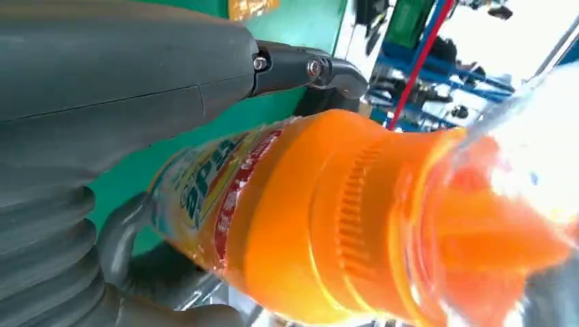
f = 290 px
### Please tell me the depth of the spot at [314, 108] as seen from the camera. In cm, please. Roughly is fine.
approximately 75 cm

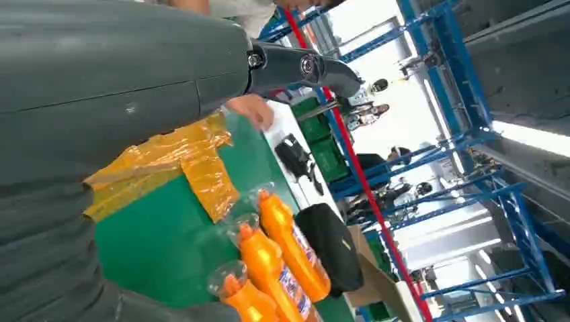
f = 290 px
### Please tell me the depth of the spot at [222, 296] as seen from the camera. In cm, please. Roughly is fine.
approximately 41 cm

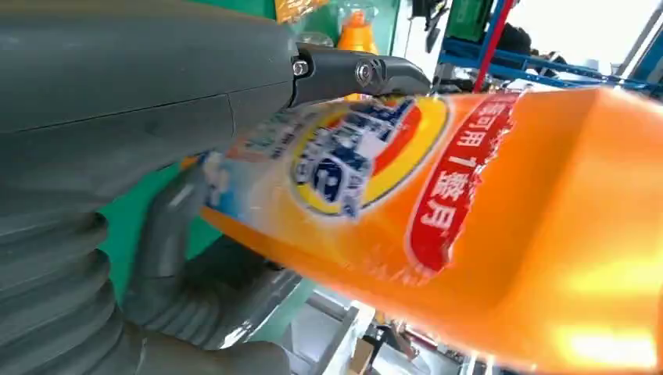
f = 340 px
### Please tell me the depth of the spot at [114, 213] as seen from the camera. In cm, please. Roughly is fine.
approximately 31 cm

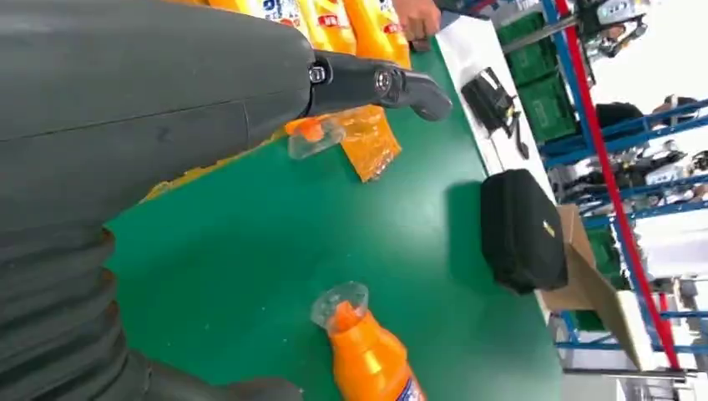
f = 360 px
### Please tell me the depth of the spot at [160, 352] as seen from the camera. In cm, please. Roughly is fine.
approximately 26 cm

